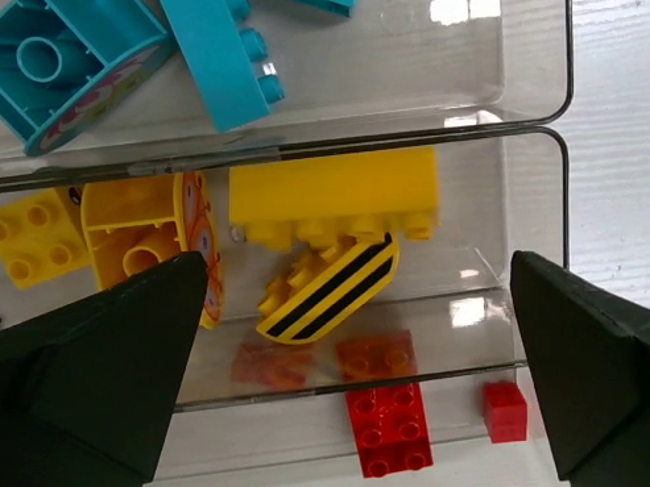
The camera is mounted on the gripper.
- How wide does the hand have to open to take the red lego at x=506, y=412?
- Approx. 0.7 in.
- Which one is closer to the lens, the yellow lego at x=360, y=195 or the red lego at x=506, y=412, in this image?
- The yellow lego.
